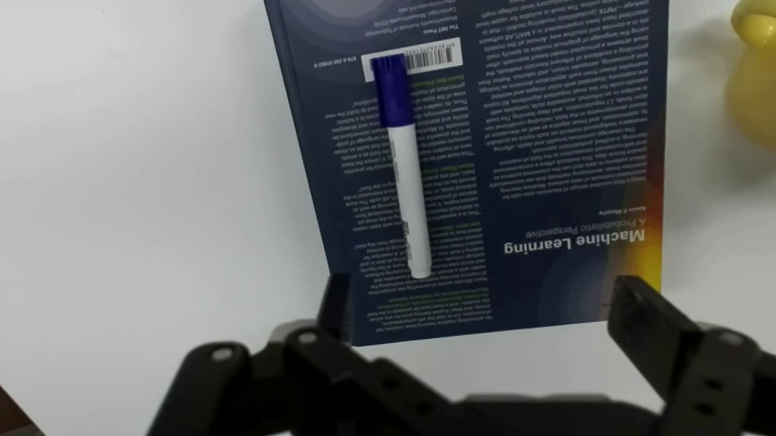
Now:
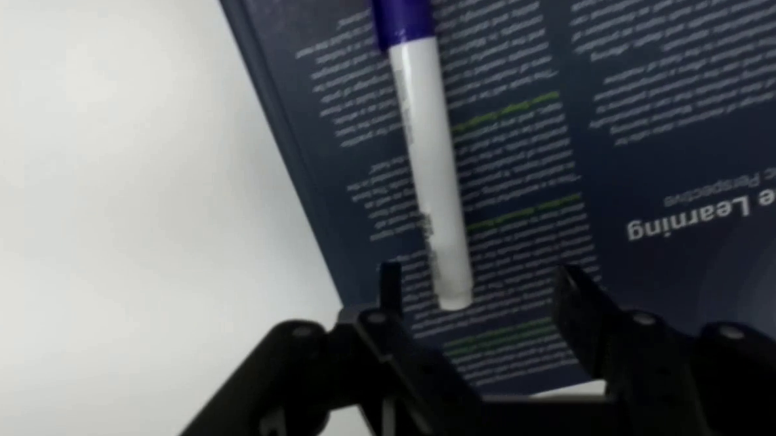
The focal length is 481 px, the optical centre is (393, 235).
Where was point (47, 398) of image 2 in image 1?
[95, 306]
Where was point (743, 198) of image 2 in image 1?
[568, 239]
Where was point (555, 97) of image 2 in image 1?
[471, 166]
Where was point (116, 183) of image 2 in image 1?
[180, 164]
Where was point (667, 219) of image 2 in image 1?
[526, 245]
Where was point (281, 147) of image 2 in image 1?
[306, 167]
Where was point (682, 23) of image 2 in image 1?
[543, 140]
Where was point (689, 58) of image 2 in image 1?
[545, 159]
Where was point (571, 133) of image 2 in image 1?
[478, 188]
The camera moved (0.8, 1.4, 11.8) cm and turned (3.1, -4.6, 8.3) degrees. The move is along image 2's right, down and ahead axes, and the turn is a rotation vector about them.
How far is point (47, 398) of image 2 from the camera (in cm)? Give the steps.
Same point in image 1: (95, 306)
Lens distortion: small
Corrected for the turn = (95, 306) rotated by (-3.1, 4.6, -8.3) degrees = (157, 367)
Disparity in x = 157 - 47 = 110 px
Pixels from centre = 157 - 393 = -236 px
Depth = (focal length * move right - pixels from centre * move ahead) / disparity = (481 * 0.8 - (-236) * 11.8) / 110 = (384.8 - (-2784.8)) / 110 = 3169.6 / 110 = 28.8 cm
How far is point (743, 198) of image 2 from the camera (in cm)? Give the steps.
Same point in image 1: (568, 239)
Lens distortion: small
Corrected for the turn = (568, 239) rotated by (-3.1, 4.6, -8.3) degrees = (614, 237)
Disparity in x = 614 - 743 = -129 px
Pixels from centre = 614 - 393 = 221 px
Depth = (focal length * move right - pixels from centre * move ahead) / disparity = (481 * 0.8 - 221 * 11.8) / (-129) = (384.8 - 2607.8) / (-129) = -2223 / (-129) = 17.2 cm
